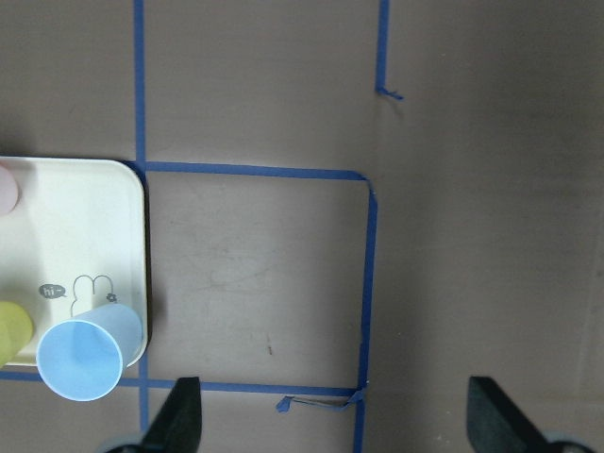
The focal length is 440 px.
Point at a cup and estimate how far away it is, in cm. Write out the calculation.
Location: (85, 354)
Opposite edges: (76, 315), (109, 390)
Span in pixels = sqrt((109 - 76)^2 + (390 - 315)^2) = 82 px
Physical span: about 7.6 cm
Distance = focal length * physical span / span in pixels = 440 * 7.6 / 82 = 40.8 cm
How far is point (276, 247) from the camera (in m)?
0.462
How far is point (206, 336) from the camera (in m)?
0.476
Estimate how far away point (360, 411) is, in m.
0.487
